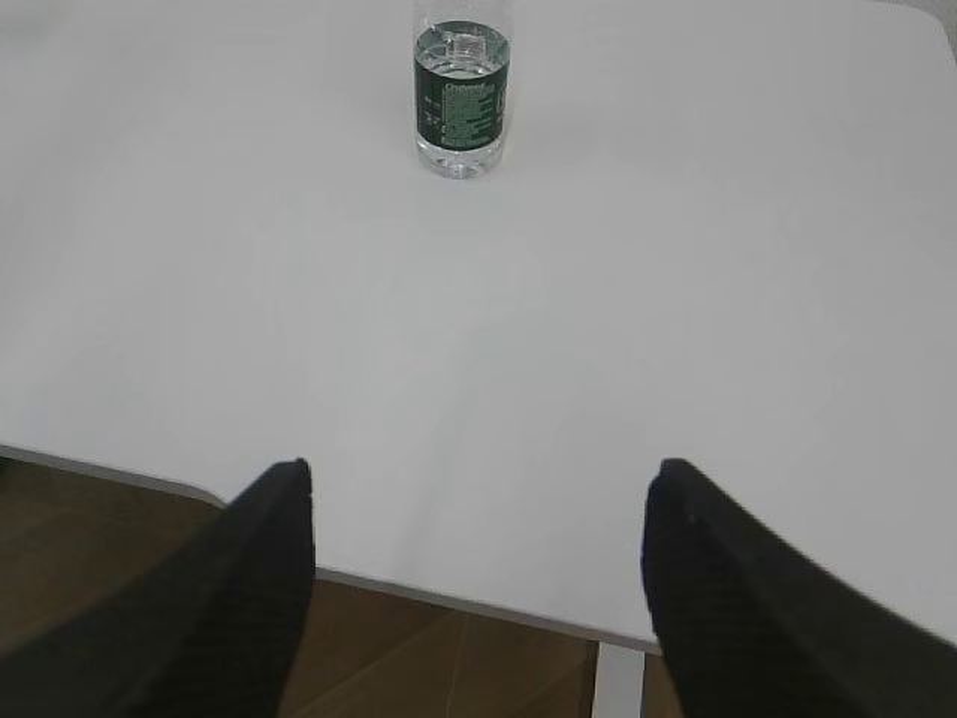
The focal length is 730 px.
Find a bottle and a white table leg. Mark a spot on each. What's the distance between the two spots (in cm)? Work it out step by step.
Bottle: at (461, 97), depth ≈ 44.3 cm
White table leg: at (616, 681), depth ≈ 85.7 cm
Offset across the image ≈ 57.2 cm
Depth offset = 85.7 - 44.3 = 41.4 cm
Total distance = √(offset across the image² + depth offset²) = √(57.2² + 41.4²) = 70.6 cm
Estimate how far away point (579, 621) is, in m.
0.329
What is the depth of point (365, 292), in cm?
43.2
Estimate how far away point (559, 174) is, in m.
0.505
